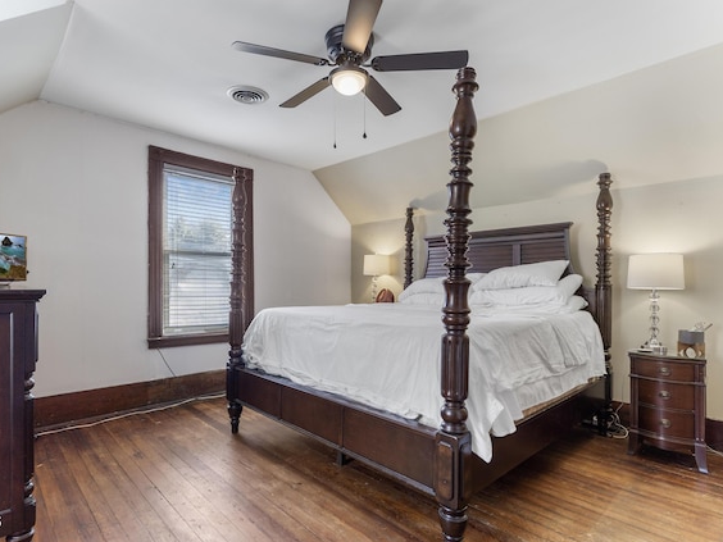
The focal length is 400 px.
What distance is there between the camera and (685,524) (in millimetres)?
1963

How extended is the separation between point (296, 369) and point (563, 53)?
2.50m

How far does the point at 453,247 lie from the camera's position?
172 cm

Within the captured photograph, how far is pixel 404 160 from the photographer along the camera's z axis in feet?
13.7

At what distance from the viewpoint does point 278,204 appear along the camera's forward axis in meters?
4.62

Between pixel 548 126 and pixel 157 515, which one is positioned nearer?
pixel 157 515

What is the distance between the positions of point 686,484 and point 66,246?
178 inches

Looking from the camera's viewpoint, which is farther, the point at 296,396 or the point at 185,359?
the point at 185,359

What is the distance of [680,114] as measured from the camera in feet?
8.97

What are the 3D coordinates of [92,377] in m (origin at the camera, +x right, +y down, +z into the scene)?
(-2.21, 0.88, 3.17)

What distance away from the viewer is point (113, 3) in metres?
1.93

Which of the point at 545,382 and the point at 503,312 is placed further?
the point at 503,312

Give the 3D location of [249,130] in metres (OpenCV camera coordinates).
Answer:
(-1.03, -1.29, 3.61)

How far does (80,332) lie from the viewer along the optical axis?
3119mm

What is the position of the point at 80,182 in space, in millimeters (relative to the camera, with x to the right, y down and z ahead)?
(-2312, -725, 3167)

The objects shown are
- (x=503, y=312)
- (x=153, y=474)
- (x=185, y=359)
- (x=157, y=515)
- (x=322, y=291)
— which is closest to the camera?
(x=157, y=515)

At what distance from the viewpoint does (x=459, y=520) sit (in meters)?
1.66

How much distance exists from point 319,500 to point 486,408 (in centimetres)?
101

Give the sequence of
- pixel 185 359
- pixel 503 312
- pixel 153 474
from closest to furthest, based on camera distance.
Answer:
pixel 153 474
pixel 503 312
pixel 185 359

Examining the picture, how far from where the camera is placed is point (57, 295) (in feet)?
9.87

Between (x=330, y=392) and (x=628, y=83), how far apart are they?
2.75 meters

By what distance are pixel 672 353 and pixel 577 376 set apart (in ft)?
2.92

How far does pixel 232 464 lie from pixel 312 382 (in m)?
0.72
